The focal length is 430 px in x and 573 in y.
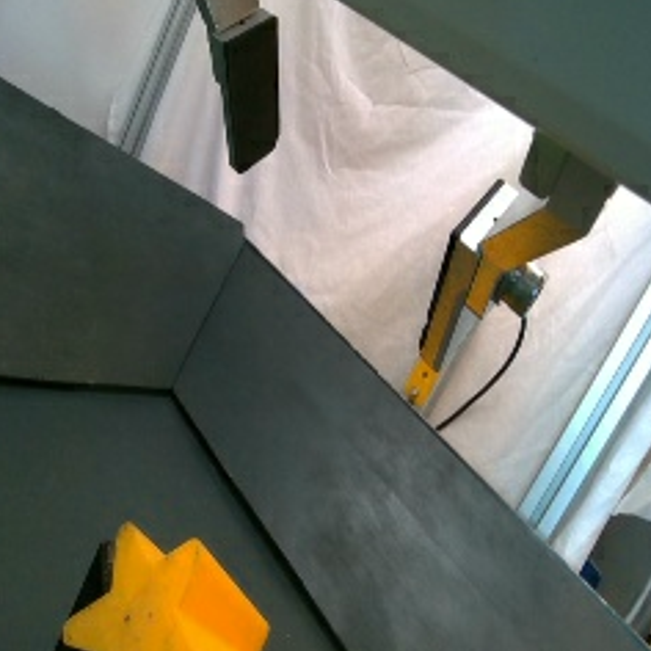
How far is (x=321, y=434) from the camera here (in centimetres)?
49.3

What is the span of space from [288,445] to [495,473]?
269mm

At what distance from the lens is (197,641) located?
6.20 inches

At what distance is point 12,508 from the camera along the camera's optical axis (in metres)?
0.287

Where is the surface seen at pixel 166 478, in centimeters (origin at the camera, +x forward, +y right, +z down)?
(41.2, -15.4, 11.1)

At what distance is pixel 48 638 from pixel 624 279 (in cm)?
61.3

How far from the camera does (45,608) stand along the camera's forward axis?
25.6 centimetres

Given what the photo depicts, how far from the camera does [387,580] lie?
0.414m

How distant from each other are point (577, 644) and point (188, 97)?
952 mm

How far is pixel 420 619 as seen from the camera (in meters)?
0.398

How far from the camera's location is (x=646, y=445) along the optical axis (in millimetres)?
471

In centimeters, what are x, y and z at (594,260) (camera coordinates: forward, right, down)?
(53.8, 33.0, -6.0)

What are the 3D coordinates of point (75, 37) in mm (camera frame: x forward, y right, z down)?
(863, -517, -448)

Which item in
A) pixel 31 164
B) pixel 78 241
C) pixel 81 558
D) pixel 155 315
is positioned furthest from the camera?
pixel 155 315

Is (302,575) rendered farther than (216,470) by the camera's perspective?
No

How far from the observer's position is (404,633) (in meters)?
0.391

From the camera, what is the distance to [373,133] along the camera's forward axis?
0.726 meters

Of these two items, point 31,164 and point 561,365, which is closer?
point 31,164

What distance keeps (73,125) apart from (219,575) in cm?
40.6

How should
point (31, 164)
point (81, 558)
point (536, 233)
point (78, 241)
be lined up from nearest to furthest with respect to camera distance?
point (536, 233)
point (81, 558)
point (31, 164)
point (78, 241)

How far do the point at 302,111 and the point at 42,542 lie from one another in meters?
0.670

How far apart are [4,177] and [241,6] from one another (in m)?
0.364

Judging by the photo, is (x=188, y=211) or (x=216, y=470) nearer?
(x=216, y=470)
